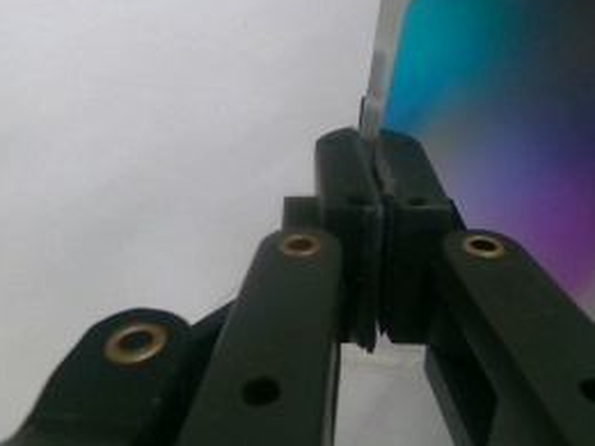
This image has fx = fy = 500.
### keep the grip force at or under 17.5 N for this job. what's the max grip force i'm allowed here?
17.5 N

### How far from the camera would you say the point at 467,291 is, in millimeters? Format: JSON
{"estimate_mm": 69}

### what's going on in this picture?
a black gripper is seen up close over a plain pale background, with a blurry multicoloured area at the upper right.

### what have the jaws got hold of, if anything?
the edge of a thin, pale translucent item

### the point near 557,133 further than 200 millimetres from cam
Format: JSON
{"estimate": false}

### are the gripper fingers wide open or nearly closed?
they're nearly closed, with the tips almost together.

